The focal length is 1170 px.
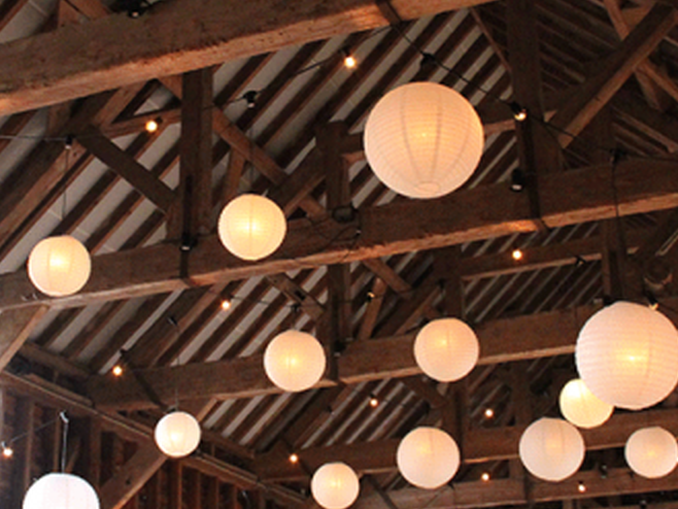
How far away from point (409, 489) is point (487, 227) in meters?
8.01

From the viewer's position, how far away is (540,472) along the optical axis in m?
8.13

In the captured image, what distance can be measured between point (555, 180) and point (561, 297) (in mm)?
8342

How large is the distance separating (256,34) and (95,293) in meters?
3.26

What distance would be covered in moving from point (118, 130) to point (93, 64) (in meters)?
3.33

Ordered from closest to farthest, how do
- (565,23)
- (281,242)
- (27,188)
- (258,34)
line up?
(258,34)
(281,242)
(27,188)
(565,23)

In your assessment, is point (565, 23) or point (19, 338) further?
point (565, 23)

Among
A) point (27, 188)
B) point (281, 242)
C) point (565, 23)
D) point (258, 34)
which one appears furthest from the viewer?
point (565, 23)

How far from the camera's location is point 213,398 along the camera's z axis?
942 centimetres

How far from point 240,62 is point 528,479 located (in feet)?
21.4

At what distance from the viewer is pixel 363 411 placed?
13.8 metres

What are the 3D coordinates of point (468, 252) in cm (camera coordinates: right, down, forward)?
(138, -3, 1256)

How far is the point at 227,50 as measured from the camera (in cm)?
473

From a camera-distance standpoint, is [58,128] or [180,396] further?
[180,396]

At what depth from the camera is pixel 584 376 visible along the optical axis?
5.40 metres

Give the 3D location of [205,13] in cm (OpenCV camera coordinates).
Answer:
(-55, -99, 473)

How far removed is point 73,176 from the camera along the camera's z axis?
8266 mm

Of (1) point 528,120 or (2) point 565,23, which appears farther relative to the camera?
(2) point 565,23

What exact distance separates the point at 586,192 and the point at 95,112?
341 cm

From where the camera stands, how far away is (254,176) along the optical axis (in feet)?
31.8

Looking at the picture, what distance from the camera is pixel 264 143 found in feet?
31.4

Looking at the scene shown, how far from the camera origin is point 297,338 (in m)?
7.33

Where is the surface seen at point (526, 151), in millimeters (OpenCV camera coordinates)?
(1095, -605, 6912)
